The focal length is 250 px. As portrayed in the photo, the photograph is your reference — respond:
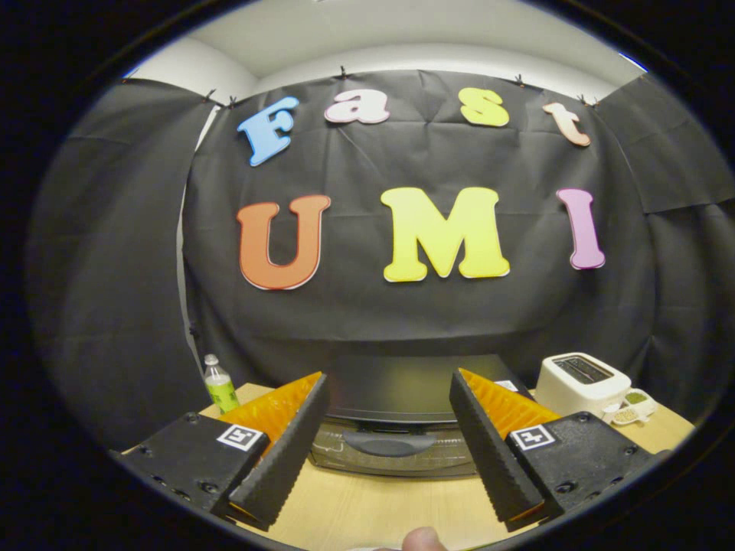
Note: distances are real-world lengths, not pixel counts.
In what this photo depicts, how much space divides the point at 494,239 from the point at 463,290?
0.674ft

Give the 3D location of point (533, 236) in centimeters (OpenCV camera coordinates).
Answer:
(51.5, -14.3, 63.7)

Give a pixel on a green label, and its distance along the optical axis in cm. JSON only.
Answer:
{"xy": [220, 392], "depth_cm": 41.1}

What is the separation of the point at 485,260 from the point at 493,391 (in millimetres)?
644

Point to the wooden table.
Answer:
[370, 510]

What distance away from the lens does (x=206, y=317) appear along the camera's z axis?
0.783 m

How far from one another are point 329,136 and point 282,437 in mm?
969

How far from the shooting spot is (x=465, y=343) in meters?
0.659

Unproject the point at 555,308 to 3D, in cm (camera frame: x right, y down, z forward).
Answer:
(60.0, 12.3, 61.5)

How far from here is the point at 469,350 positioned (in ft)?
2.152

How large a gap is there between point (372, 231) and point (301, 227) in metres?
0.231

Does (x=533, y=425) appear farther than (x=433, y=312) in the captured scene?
No

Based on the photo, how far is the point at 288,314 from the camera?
751 millimetres

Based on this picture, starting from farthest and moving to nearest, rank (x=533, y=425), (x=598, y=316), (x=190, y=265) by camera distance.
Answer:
(x=190, y=265) → (x=598, y=316) → (x=533, y=425)

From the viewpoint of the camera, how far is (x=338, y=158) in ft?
2.490

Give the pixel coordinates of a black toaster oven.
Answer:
(409, 386)

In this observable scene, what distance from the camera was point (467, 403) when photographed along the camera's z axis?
0.102 meters

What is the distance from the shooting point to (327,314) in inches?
29.03

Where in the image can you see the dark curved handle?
(389, 441)

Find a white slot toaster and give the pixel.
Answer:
[582,380]

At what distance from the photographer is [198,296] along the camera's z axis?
0.783m
